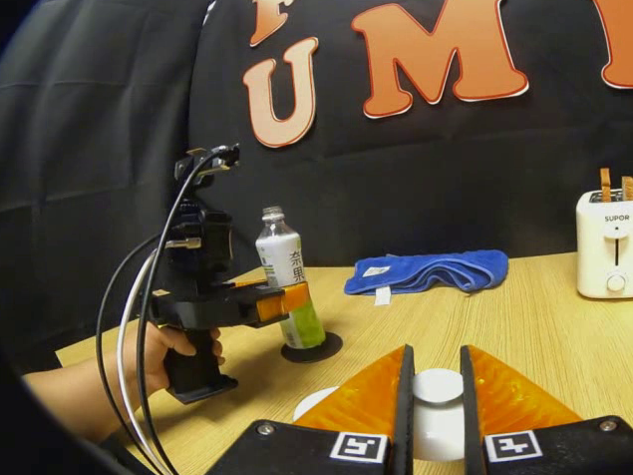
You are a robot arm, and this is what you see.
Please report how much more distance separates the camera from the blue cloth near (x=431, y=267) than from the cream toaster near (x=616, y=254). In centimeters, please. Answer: 29.1
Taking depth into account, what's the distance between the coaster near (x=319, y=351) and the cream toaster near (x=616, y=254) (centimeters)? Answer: 43.2
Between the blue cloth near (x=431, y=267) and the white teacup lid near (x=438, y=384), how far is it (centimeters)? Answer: 47.5
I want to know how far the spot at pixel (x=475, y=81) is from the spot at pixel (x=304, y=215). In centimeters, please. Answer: 56.8
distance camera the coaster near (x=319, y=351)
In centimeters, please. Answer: 42.1
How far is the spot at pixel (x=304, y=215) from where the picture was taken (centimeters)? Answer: 86.3
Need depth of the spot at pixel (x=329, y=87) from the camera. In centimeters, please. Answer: 71.5
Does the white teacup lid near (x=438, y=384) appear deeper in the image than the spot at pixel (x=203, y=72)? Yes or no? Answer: No.
